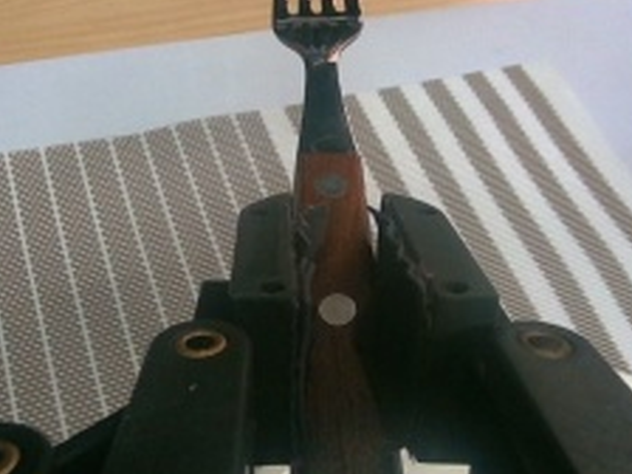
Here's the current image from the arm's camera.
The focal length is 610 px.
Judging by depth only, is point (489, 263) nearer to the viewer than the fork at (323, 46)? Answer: no
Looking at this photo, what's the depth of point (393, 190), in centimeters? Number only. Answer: 25.0
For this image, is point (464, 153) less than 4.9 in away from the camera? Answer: no
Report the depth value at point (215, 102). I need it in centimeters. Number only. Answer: 25.5
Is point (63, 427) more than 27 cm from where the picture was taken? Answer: no
